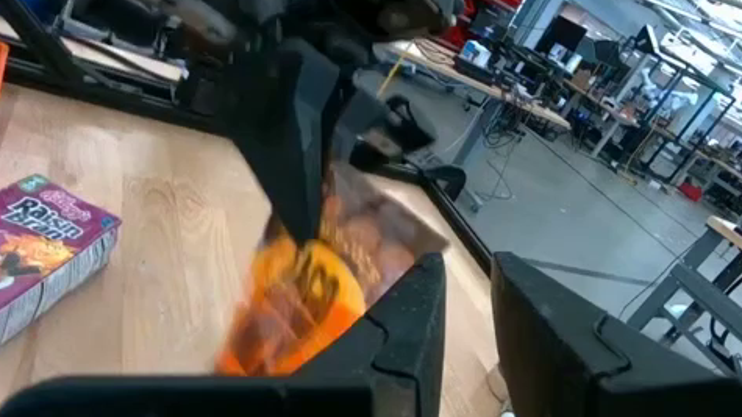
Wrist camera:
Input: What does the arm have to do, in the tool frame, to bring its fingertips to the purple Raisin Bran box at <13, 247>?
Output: 25.6 centimeters to the left, 8.6 centimeters down, 17.4 centimeters forward.
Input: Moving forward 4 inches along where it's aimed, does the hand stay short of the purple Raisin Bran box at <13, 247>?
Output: Yes.
